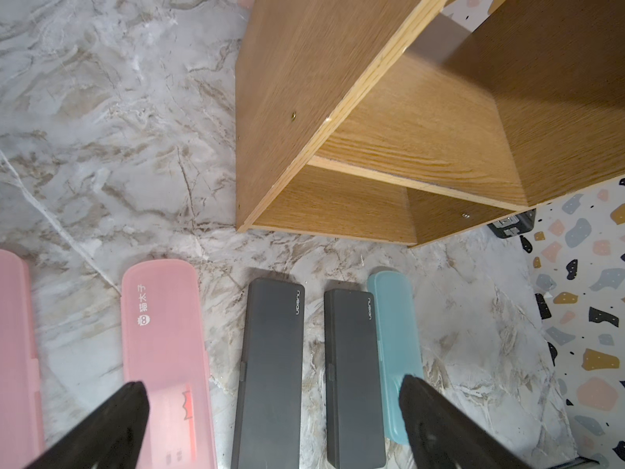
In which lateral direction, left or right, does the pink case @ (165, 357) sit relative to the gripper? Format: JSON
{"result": "left"}
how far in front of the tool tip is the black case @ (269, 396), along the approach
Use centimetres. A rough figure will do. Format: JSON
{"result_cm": 12}
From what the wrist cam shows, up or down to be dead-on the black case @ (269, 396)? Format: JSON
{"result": "down"}
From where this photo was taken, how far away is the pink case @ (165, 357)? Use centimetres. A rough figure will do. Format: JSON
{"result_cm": 26}
